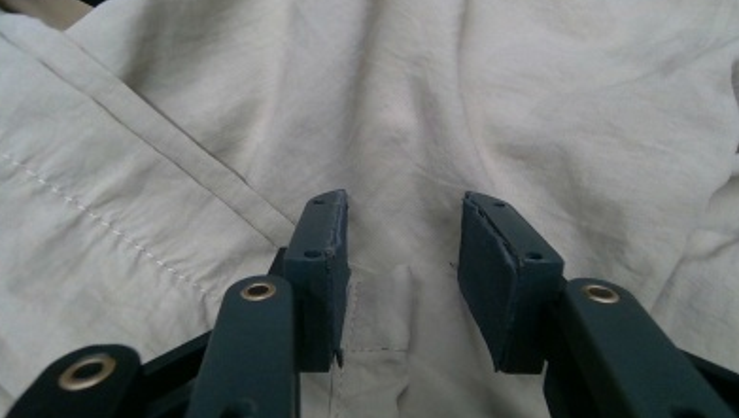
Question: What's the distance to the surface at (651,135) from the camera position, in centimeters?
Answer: The surface at (651,135) sits about 13.0 cm away.

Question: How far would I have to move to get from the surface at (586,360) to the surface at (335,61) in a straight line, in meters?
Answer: Close to 0.125 m.

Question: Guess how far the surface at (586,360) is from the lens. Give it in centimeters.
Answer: Roughly 6.0 cm from the viewpoint.

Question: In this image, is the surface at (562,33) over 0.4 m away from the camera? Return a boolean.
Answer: False

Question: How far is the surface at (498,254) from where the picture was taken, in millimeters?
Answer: About 83 mm from the camera.

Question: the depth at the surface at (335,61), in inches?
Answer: The camera is 5.9 in from the surface at (335,61).

